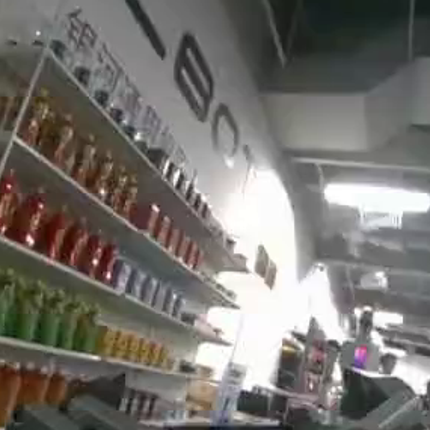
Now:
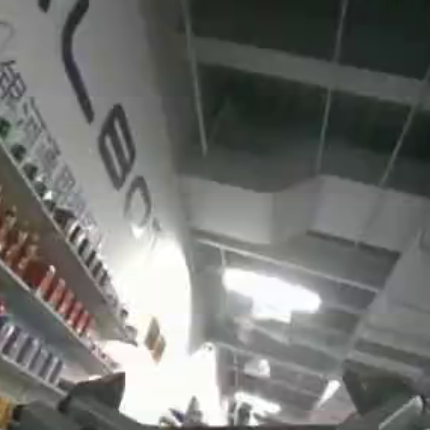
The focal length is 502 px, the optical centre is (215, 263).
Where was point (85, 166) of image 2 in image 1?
[167, 104]
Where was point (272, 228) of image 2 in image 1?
[368, 131]
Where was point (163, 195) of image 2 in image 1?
[249, 118]
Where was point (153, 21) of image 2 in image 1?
out of view
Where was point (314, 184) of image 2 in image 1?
[409, 72]
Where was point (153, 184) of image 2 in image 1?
[236, 109]
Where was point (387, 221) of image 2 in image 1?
out of view
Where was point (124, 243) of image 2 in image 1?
[218, 175]
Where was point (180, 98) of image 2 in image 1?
[249, 12]
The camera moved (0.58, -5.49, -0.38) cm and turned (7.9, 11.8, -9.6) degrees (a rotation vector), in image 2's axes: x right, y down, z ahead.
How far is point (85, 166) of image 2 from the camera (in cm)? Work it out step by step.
In image 1: (167, 104)
Lens distortion: small
With the camera's turn undone = (167, 104) rotated by (-7.9, -11.8, 9.6) degrees = (85, 159)
Disparity in y = 159 − 166 = -7 px, too small to triangulate
Depth ≈ 316.6 cm
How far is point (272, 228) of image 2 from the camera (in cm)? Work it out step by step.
In image 1: (368, 131)
Lens distortion: small
With the camera's turn undone = (368, 131) rotated by (-7.9, -11.8, 9.6) degrees = (271, 224)
Disparity in y = 224 − 228 = -4 px, too small to triangulate
Depth ≈ 516.4 cm
